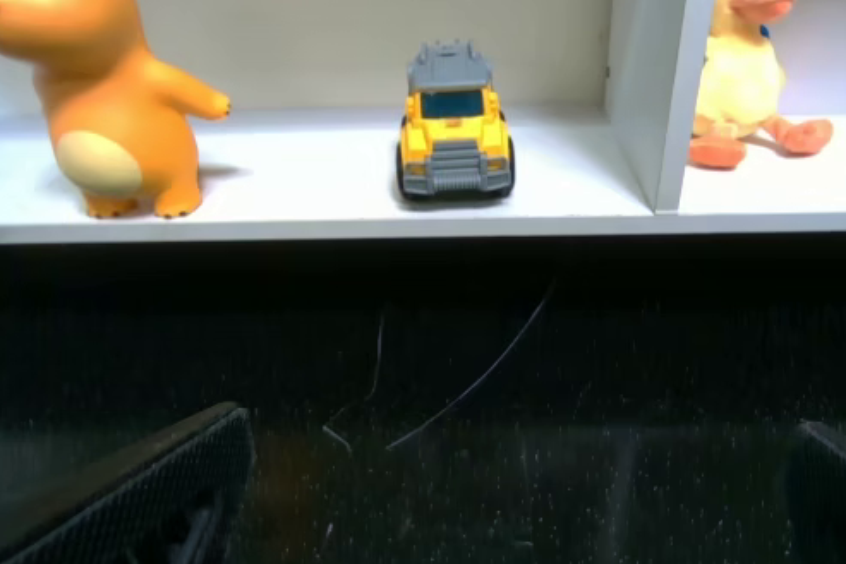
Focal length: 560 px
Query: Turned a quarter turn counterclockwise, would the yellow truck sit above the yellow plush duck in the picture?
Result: No.
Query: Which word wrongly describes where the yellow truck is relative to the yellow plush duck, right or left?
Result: Right.
